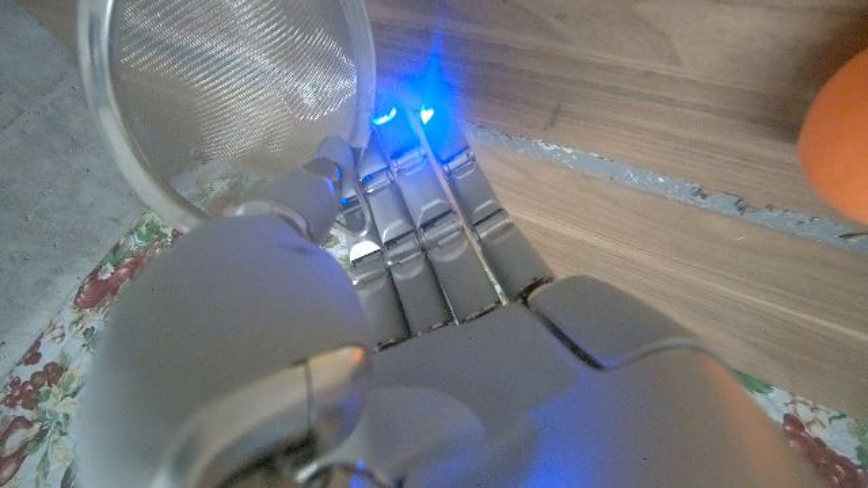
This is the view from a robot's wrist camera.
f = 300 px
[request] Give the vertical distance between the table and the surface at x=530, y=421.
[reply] about 0.180 m
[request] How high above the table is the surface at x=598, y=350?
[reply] about 0.162 m
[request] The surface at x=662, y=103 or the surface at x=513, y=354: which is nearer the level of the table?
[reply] the surface at x=662, y=103
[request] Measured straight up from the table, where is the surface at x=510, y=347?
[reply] about 0.168 m
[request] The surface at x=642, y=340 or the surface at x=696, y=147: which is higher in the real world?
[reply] the surface at x=642, y=340
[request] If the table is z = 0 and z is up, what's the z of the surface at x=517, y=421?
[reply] about 0.181 m
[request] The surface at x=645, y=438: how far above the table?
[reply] about 0.175 m
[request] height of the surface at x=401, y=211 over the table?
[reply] about 0.134 m
